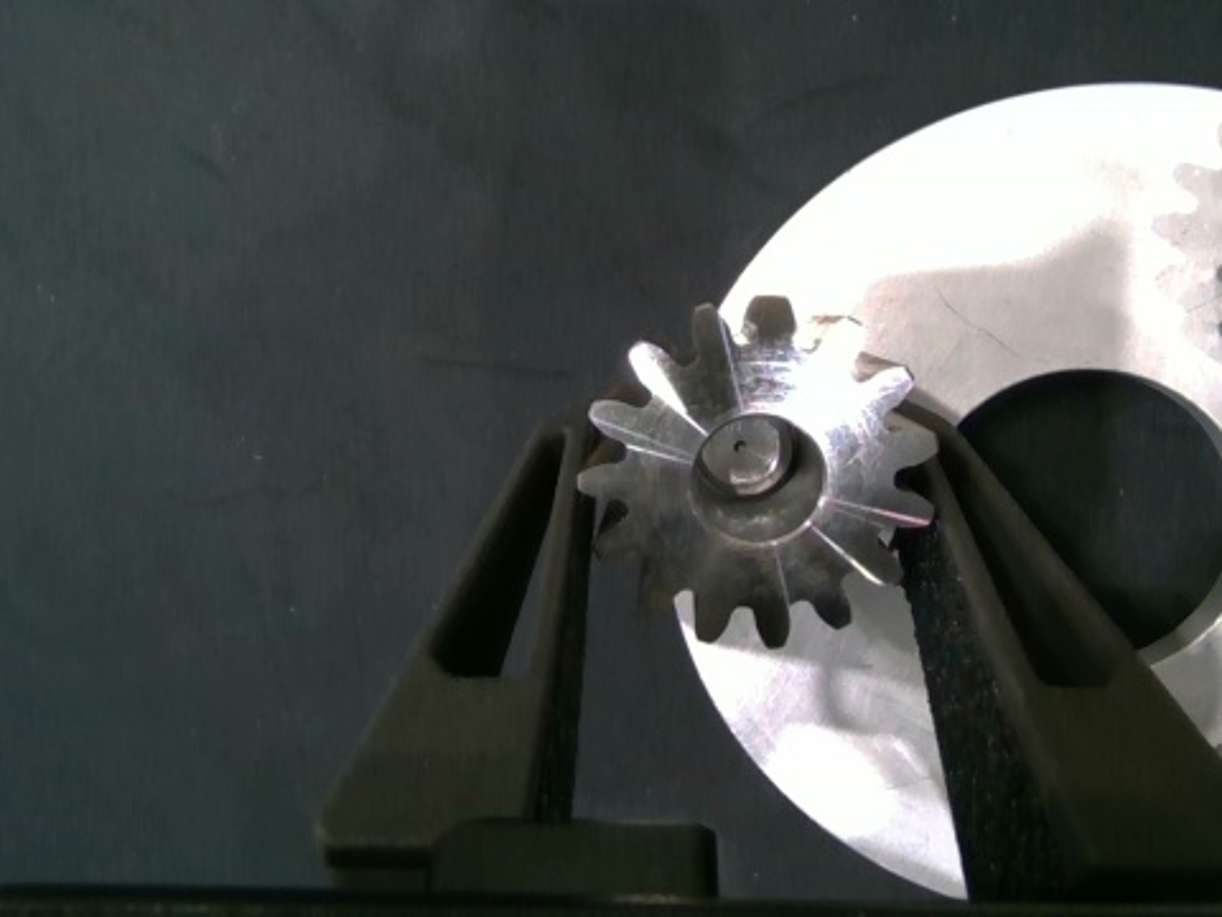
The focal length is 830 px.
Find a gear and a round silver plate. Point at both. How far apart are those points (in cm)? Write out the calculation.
Gear: at (759, 495), depth ≈ 10.7 cm
Round silver plate: at (1019, 240), depth ≈ 12.4 cm
Difference across the image ≈ 5.6 cm
Depth difference = 12.4 - 10.7 = 1.7 cm
Total distance = sqrt(difference across the image^2 + depth difference^2) = sqrt(5.6^2 + 1.7^2) = 5.9 cm
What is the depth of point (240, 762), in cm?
17.8
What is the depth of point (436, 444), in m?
0.159
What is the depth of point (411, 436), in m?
0.160
